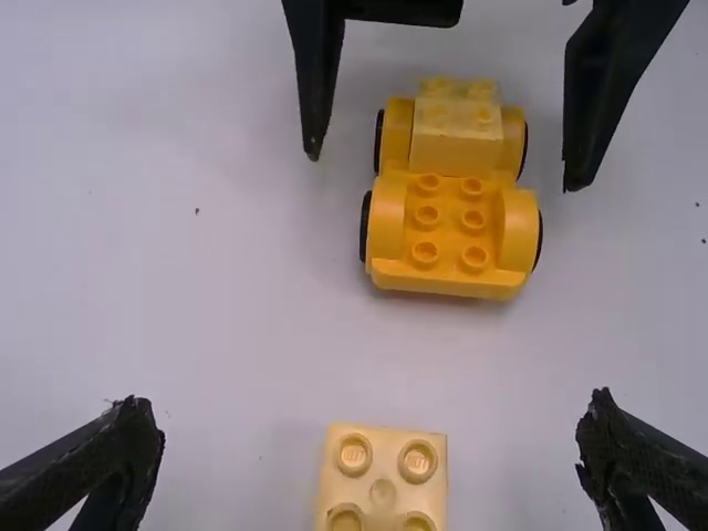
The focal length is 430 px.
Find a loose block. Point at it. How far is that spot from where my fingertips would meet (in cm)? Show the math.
Where the fingertips would meet: pixel (365, 426), depth ≈ 9.5 cm
Loose block: pixel (384, 481), depth ≈ 10.8 cm
Forward = object depth − fingertip depth = 10.8 − 9.5 = 1.3 cm
Right of the fingertips ≈ 0.5 cm
Down from the fingertips ≈ 1.9 cm
Straight-line distance = √(forward² + right² + down²) = √(1.3² + 0.5² + 1.9²) = 2.4 cm
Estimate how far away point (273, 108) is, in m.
0.22
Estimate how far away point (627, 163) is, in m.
0.20
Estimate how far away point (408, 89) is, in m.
0.23
